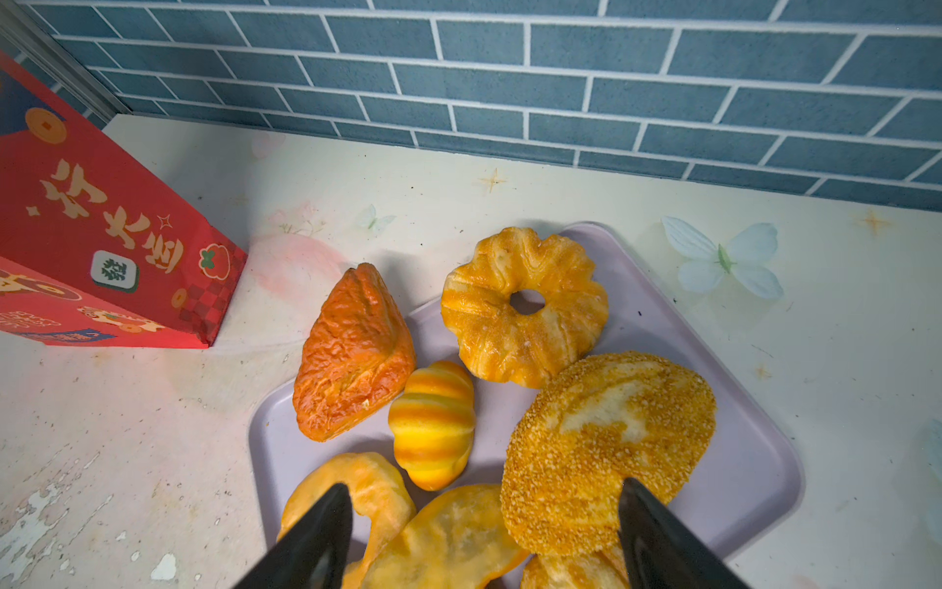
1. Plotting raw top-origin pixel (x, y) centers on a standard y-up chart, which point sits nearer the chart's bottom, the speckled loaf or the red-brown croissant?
the red-brown croissant
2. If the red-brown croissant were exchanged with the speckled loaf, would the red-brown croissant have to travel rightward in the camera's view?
yes
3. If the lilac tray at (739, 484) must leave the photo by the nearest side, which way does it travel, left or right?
right
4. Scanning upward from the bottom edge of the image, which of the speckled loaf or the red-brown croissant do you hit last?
the red-brown croissant
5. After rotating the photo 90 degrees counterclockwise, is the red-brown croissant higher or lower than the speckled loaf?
lower
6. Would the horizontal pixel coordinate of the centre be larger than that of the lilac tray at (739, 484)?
no
